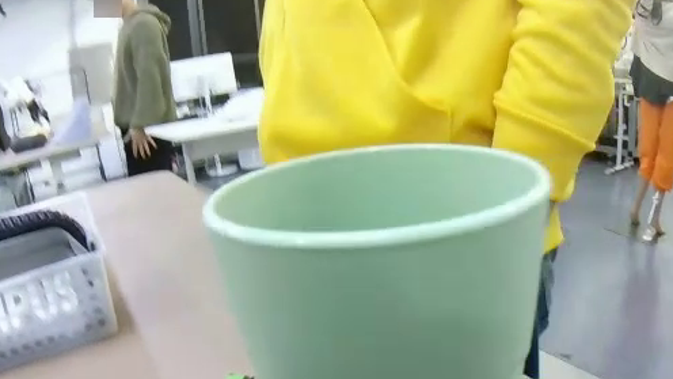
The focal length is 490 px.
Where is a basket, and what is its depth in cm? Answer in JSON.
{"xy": [11, 302], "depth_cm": 32.0}
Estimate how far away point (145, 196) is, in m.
0.840
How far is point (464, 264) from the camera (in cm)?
9.3
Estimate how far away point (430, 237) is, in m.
0.089
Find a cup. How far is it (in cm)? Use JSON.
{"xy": [379, 268], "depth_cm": 9.0}
